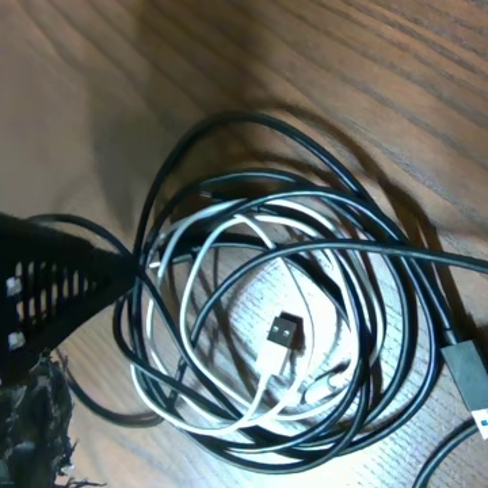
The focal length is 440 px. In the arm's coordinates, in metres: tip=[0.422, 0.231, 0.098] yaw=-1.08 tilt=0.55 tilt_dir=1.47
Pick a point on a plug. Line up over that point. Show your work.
Plug: pixel (462, 354)
Spot straight below the gripper: (394, 295)
Error right in the picture ≈ 0.029 m
Error up in the picture ≈ -0.018 m
Picture right, in the arm's axes = (cos(yaw), sin(yaw)) = (cos(-1.08), sin(-1.08)) = (0.471, -0.882)
Picture up, in the arm's axes = (-sin(yaw), cos(yaw)) = (0.882, 0.471)
Move = error right · picture right + error up · picture up = 0.029 · (0.471, -0.882) + (-0.018) · (0.882, 0.471) = (-0.002, -0.034) m
Goal = tip + move = (0.422, 0.231) + (-0.002, -0.034) = (0.420, 0.197) m
Distance to move = √((-0.002)² + (-0.034)²) = 0.034 m
Already lined up (within 0.02 m)? 0.034 ≥ 0.02, so no
